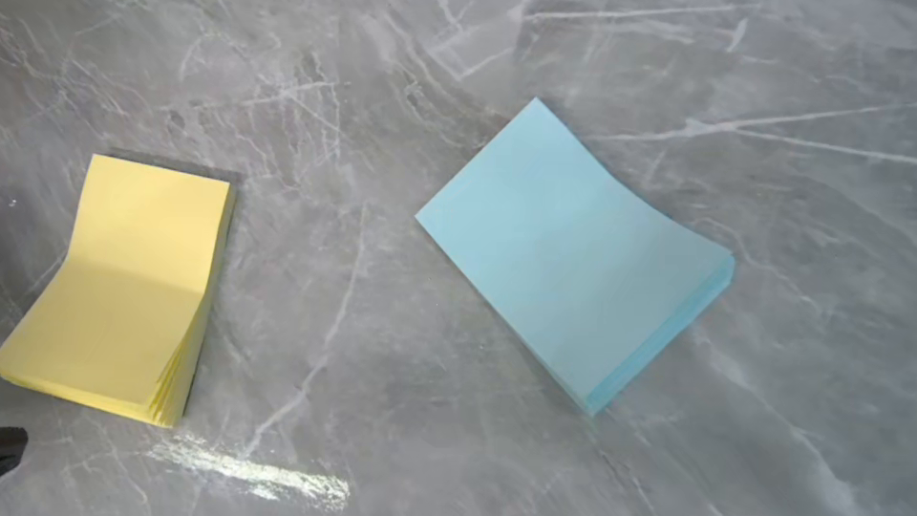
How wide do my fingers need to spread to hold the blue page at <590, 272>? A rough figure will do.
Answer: About 2 inches across.
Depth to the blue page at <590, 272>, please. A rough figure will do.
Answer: It's 7 inches away.
